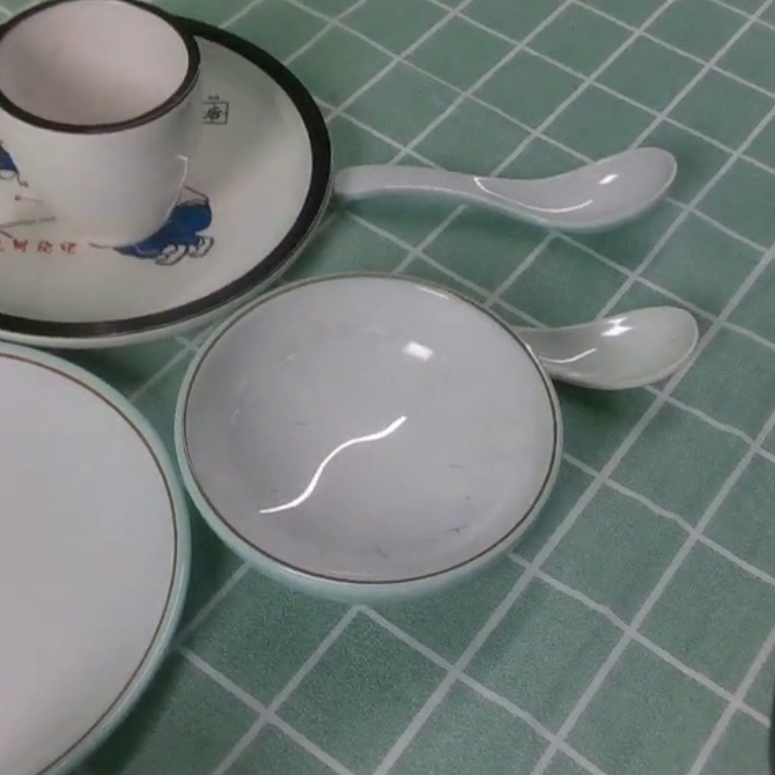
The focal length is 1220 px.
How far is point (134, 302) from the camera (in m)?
0.472
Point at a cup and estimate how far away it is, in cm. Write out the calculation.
Pixel: (88, 66)
Endpoints: (1, 112), (194, 126)
Size in the image = sqrt((194 - 1)^2 + (126 - 112)^2) = 194 px
Actual size: about 6.6 cm
Depth = focal length * actual size / size in the image = 1220 * 6.6 / 194 = 41.5 cm
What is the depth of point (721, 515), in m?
0.445
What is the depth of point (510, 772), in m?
0.381
